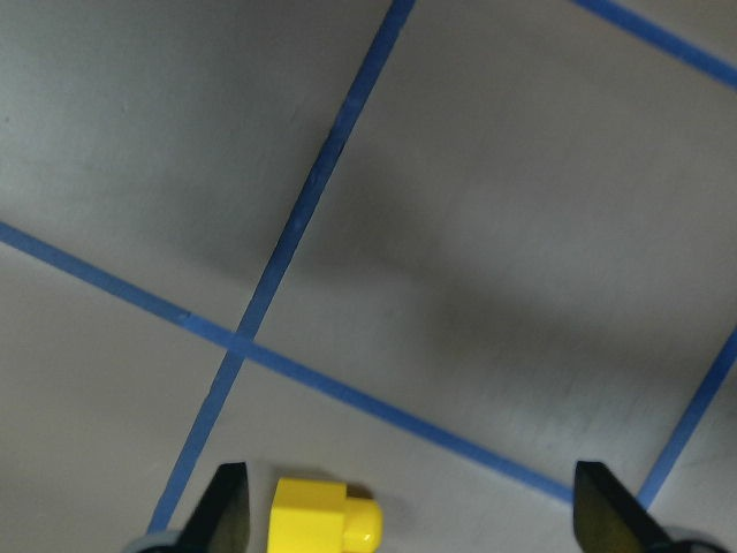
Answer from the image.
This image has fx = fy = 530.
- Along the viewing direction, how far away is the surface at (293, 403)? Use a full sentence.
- From the lens, the surface at (293, 403) is about 292 millimetres away.
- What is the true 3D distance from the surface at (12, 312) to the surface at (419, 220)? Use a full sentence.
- The distance of the surface at (12, 312) from the surface at (419, 220) is about 223 millimetres.
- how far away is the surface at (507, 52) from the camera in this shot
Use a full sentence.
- The surface at (507, 52) sits 268 millimetres from the camera.
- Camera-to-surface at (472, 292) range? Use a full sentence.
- Judging by eye, the surface at (472, 292) is 284 millimetres from the camera.
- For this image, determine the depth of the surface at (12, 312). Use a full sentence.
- Judging by eye, the surface at (12, 312) is 285 millimetres from the camera.
